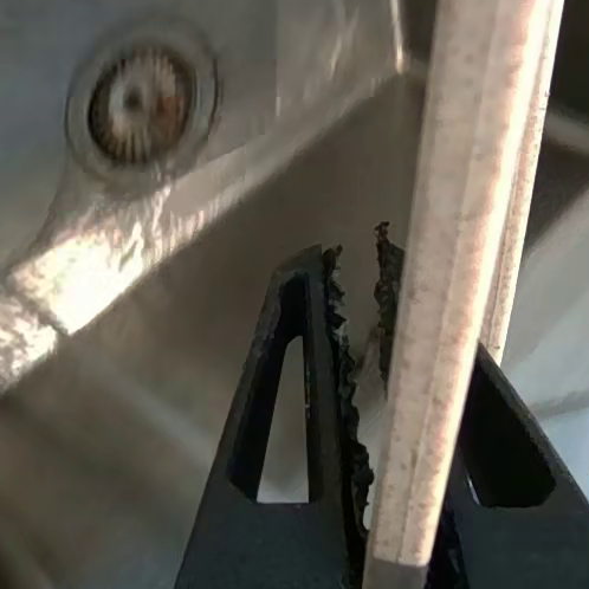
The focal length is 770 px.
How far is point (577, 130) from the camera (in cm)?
56.5
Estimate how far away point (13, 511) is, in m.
0.46
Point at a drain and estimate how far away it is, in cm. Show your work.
Position in the image: (144, 84)
Endpoints: (140, 26), (140, 181)
Size in the image = 181 - 26 = 155 px
Actual size ≈ 10.1 cm
Distance = focal length * actual size / size in the image = 770 * 10.1 / 155 = 50.2 cm
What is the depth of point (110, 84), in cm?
46.5
